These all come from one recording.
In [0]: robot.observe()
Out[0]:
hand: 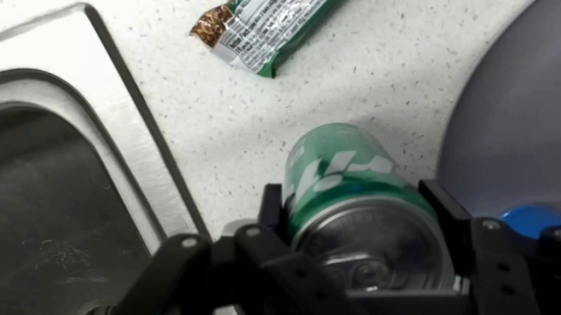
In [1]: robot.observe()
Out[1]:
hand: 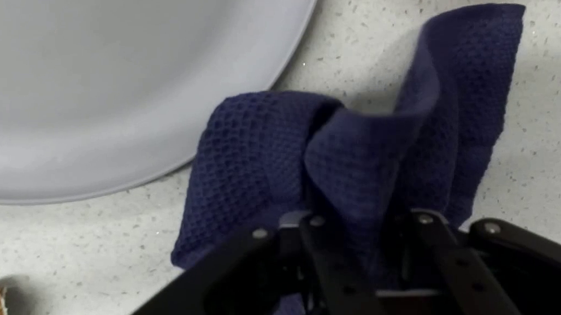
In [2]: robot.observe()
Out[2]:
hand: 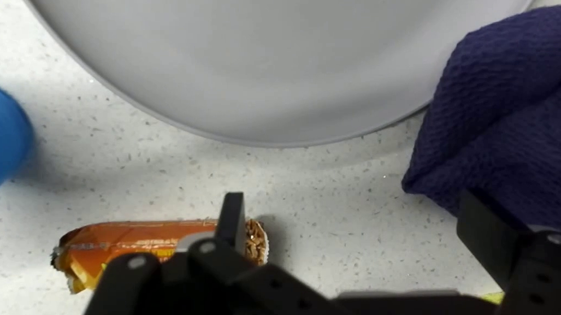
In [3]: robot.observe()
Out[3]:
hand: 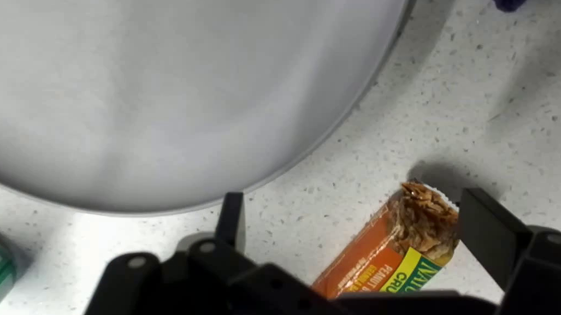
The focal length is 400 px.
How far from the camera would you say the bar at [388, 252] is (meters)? 0.199 m
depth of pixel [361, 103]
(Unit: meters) 0.199 m
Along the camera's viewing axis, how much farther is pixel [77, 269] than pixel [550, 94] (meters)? 0.054 m
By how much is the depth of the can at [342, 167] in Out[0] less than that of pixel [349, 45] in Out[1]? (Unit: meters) 0.062 m
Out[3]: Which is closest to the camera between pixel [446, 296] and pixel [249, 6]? pixel [446, 296]
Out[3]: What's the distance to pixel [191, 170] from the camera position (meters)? 0.208 m
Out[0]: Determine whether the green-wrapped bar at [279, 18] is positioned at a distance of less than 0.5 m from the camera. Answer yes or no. yes
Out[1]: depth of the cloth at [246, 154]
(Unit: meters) 0.154 m
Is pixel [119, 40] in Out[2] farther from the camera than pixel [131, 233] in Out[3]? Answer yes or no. no
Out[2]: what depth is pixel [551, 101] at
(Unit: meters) 0.195 m
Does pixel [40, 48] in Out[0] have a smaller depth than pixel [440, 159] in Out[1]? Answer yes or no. no
